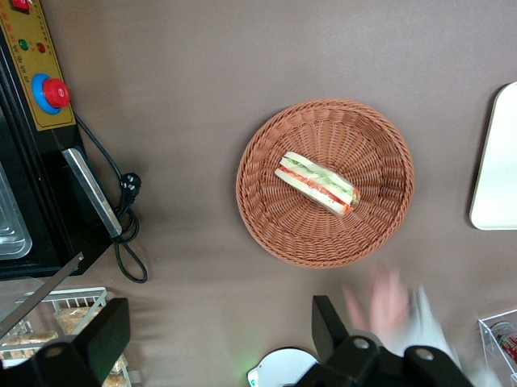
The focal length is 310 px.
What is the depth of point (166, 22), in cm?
48.9
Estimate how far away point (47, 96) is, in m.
0.451
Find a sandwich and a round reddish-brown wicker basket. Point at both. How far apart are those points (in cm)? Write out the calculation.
Sandwich: at (317, 182), depth ≈ 48.1 cm
Round reddish-brown wicker basket: at (371, 145), depth ≈ 53.8 cm
Difference across the image ≈ 12.3 cm
Depth difference = 53.8 - 48.1 = 5.7 cm
Distance = sqrt(difference across the image^2 + depth difference^2) = sqrt(12.3^2 + 5.7^2) = 13.6 cm
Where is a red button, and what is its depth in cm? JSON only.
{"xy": [50, 93], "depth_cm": 45.3}
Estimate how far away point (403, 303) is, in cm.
65.5
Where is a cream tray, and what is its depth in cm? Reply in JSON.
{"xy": [497, 169], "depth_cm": 55.5}
